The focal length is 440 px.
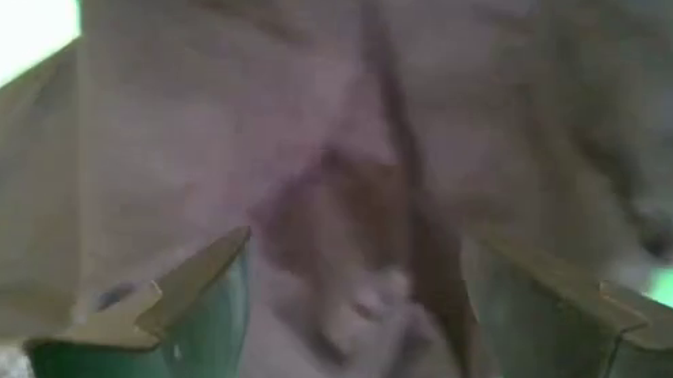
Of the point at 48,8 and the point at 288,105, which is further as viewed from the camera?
the point at 48,8

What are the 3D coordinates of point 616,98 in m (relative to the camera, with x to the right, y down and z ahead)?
(0.127, -0.041, 0.205)

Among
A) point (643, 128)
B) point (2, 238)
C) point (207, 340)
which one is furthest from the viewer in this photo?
point (2, 238)

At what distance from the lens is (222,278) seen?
0.077 metres

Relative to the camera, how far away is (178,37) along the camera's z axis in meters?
0.236

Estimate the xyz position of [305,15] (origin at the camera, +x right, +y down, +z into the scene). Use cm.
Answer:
(-1.7, -9.2, 23.1)

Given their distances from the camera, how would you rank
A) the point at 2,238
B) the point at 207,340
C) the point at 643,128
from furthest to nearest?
the point at 2,238 > the point at 643,128 > the point at 207,340

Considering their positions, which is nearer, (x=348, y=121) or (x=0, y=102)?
(x=348, y=121)

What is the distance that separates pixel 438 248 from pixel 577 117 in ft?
0.288

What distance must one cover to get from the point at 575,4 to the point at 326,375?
0.214 m

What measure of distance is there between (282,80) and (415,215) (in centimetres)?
9.7

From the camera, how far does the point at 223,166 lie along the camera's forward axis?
22.3 centimetres

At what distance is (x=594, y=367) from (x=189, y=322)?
0.059 meters

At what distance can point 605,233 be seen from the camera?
0.191 meters

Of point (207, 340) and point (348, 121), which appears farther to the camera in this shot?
point (348, 121)

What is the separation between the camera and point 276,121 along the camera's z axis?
226mm

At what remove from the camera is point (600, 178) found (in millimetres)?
198

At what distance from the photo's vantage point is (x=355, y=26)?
23.0 cm

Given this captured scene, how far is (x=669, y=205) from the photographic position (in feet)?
0.624

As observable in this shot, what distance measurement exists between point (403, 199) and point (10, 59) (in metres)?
0.384

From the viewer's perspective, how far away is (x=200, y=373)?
70 mm

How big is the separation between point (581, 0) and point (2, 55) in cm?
45.9

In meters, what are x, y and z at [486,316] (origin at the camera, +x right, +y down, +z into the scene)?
(0.032, 0.027, 0.096)
